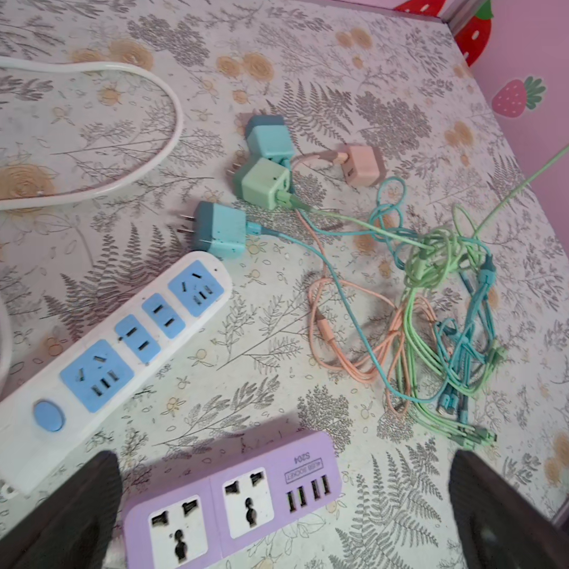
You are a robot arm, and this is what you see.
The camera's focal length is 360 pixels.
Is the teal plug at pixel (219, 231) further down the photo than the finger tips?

No.

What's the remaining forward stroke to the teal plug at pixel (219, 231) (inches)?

About 9.0 in along the axis.

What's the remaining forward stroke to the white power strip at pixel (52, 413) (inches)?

About 3.8 in along the axis.

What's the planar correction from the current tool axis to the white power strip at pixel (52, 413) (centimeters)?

In the end effector's frame, pointing the fingers straight at the white power strip at pixel (52, 413) calls for a shift of 14.7 cm left and 9.0 cm down.

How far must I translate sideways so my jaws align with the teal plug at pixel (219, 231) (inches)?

Maybe 2.4 in left.

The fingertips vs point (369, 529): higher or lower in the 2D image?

The fingertips are higher in the 2D image.

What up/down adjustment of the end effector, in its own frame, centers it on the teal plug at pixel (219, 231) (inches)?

For the arm to point straight at the teal plug at pixel (219, 231), its up/down shift in gripper coordinates is 1.2 in down.

